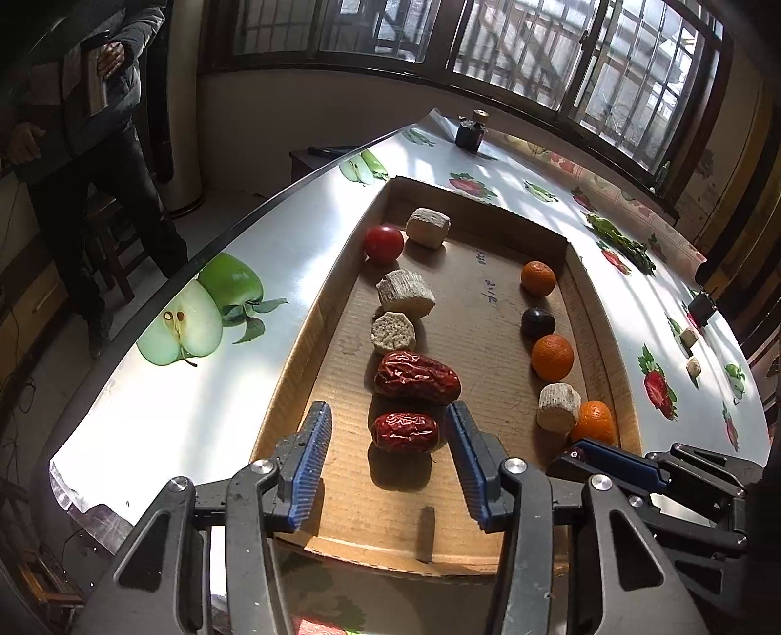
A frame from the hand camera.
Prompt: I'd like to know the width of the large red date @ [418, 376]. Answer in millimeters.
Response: Maybe 23 millimeters.

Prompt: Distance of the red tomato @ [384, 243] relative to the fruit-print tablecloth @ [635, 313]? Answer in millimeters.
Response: About 332 millimeters apart.

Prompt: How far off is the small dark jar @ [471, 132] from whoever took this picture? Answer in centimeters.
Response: About 51.6 centimeters.

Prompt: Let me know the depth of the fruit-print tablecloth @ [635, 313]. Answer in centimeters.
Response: About 29.1 centimeters.

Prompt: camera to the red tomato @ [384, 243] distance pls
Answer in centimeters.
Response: It's roughly 21.3 centimeters from the lens.

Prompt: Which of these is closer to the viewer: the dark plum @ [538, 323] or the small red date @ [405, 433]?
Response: The small red date is in front.

